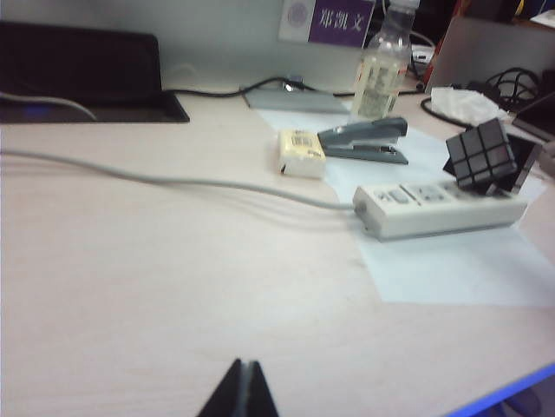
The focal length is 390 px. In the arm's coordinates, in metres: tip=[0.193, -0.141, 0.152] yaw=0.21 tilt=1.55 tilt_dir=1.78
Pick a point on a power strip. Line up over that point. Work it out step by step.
Power strip: pixel (394, 210)
Where the gripper would land: below the image
Gap right in the image ≈ 0.125 m
Gap up in the image ≈ 0.264 m
Image right, in the arm's axes = (cos(yaw), sin(yaw)) = (cos(0.21), sin(0.21)) = (0.978, 0.208)
Image up, in the arm's axes = (-sin(yaw), cos(yaw)) = (-0.208, 0.978)
Move = gap right × image right + gap up × image up = 0.125 × (0.978, 0.208) + 0.264 × (-0.208, 0.978) = (0.067, 0.284) m
New position = tip + move = (0.193, -0.141) + (0.067, 0.284) = (0.260, 0.143) m
Length of the move = √(0.067² + 0.284²) = 0.292 m
Lined up already (within 0.02 m)? 0.292 ≥ 0.02, so no
